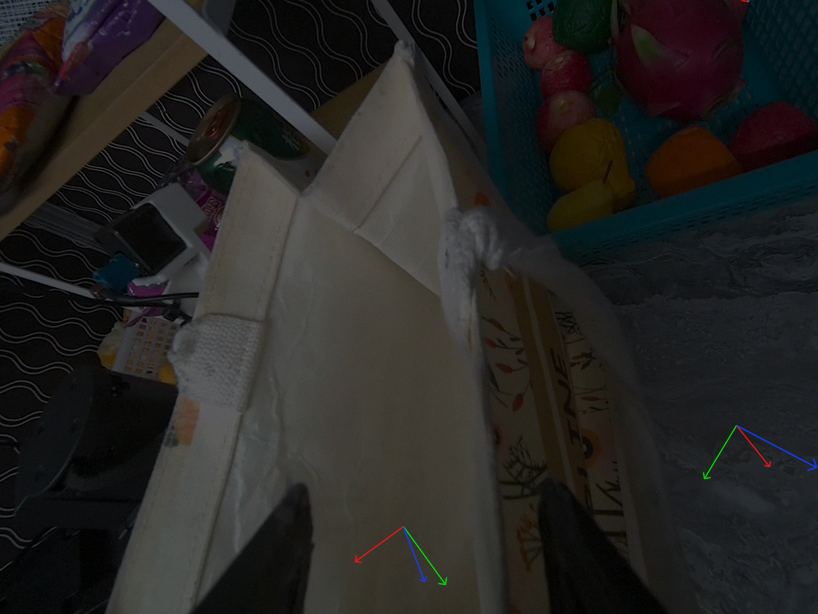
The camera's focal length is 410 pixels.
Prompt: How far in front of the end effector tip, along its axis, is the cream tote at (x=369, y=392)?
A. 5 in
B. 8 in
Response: A.

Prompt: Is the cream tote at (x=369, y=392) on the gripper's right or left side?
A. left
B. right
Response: A.

